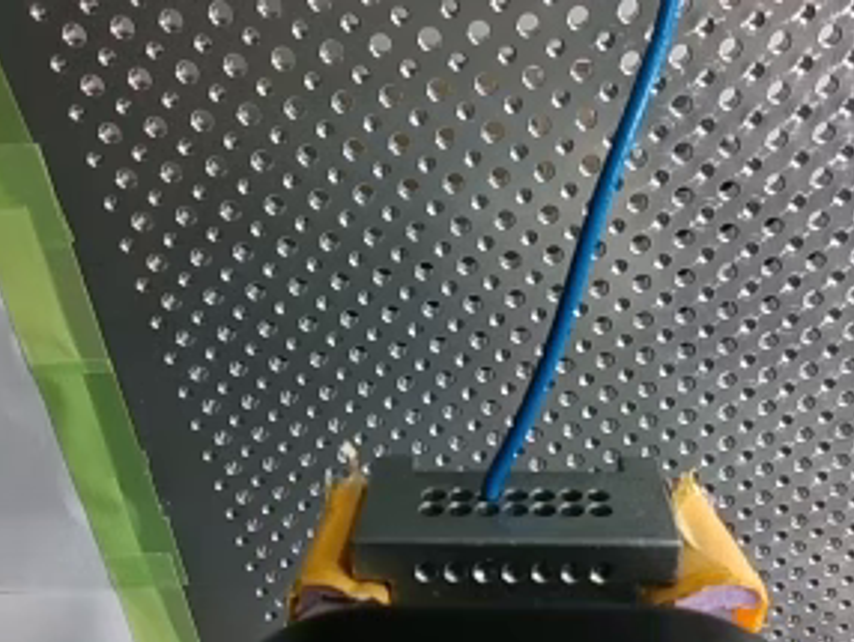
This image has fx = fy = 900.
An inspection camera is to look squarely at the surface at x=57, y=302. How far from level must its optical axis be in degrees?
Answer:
approximately 90°
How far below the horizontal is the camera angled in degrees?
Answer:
approximately 61°
